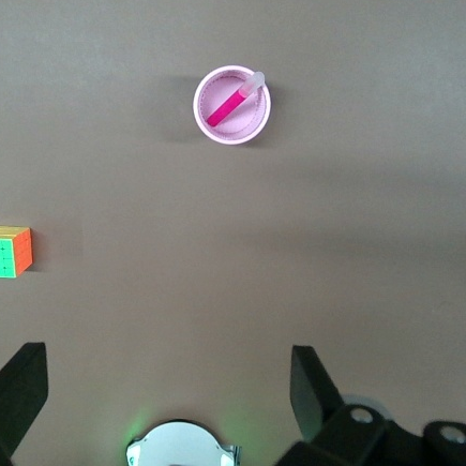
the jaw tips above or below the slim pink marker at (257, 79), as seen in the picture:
below
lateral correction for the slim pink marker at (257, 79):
right
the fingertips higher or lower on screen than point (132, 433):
higher
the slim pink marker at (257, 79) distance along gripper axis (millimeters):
321
